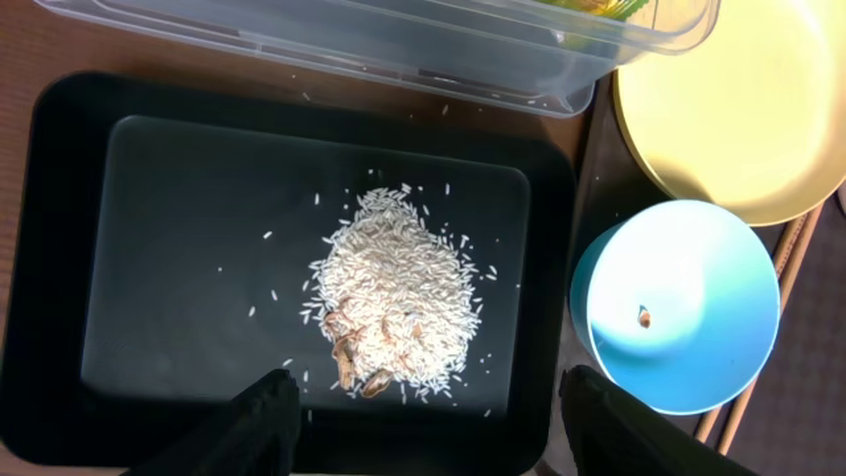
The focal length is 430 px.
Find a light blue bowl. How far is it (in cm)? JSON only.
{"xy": [680, 263], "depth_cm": 27.8}
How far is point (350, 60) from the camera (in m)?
0.253
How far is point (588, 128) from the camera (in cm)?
27.9
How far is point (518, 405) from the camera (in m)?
0.266
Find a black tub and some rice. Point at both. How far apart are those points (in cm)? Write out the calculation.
Black tub: pixel (175, 171), depth ≈ 24.1 cm
Rice: pixel (394, 278), depth ≈ 24.8 cm
Offset across the image ≈ 13.8 cm
Depth offset = 24.8 − 24.1 = 0.7 cm
Straight-line distance = √(offset across the image² + depth offset²) = √(13.8² + 0.7²) = 13.8 cm
